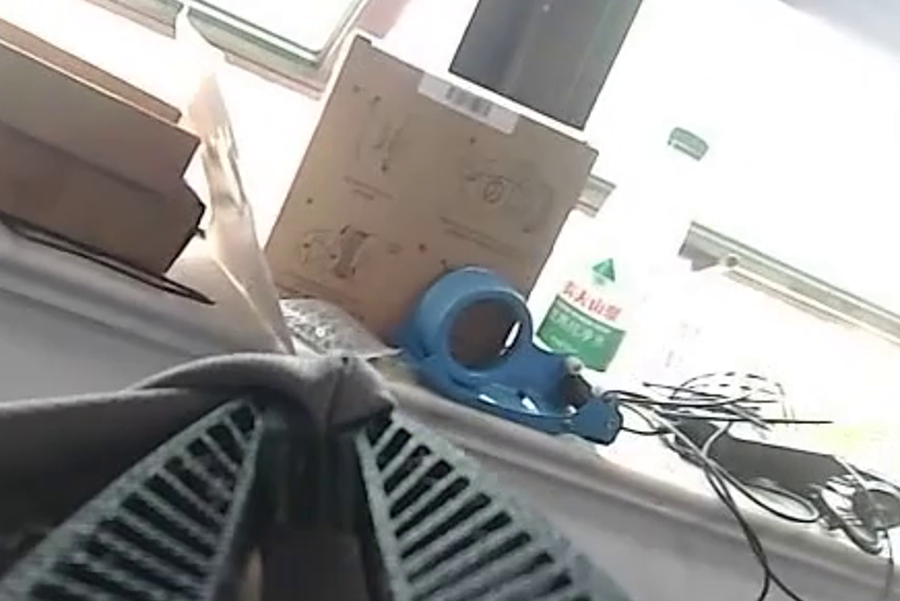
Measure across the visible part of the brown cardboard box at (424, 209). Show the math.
Physical size ≈ 22.2 cm
Edge pixels: (305, 156), (543, 262)
Size in pixels = √((543 - 305)² + (262 - 156)²) = 261 px
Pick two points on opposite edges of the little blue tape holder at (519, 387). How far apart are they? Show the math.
Physical size ≈ 14.9 cm
Edge pixels: (429, 289), (554, 433)
Size in pixels = √((554 - 429)² + (433 - 289)²) = 191 px
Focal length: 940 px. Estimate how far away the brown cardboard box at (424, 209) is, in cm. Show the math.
Distance = focal length × physical size / size in pixels = 940 × 22.2 / 261 = 80.0 cm
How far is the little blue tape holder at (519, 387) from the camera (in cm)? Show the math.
Distance = focal length × physical size / size in pixels = 940 × 14.9 / 191 = 73.3 cm
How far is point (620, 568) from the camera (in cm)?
75.8
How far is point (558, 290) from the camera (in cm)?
89.9
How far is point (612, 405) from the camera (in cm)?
76.7
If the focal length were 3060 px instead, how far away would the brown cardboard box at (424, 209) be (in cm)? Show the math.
Distance = focal length × physical size / size in pixels = 3060 × 22.2 / 261 = 260.3 cm
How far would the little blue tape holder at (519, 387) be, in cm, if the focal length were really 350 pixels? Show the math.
Distance = focal length × physical size / size in pixels = 350 × 14.9 / 191 = 27.3 cm
